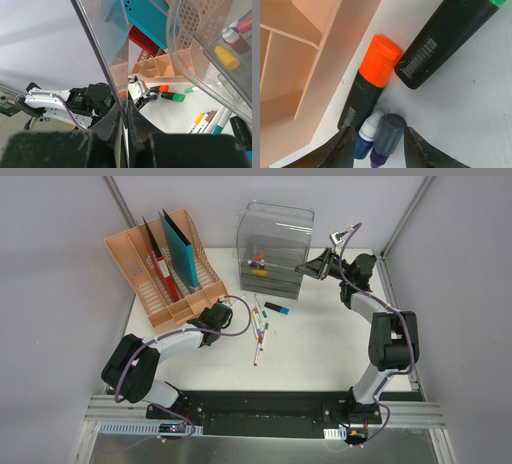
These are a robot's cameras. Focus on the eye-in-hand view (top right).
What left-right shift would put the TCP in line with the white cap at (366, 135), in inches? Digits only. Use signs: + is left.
0.4
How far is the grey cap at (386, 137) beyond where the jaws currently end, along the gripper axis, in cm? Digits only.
0.8
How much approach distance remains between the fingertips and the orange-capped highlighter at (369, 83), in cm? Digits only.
3.9
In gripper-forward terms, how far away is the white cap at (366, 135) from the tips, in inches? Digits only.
0.7
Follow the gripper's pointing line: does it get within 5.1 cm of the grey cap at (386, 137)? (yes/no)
yes
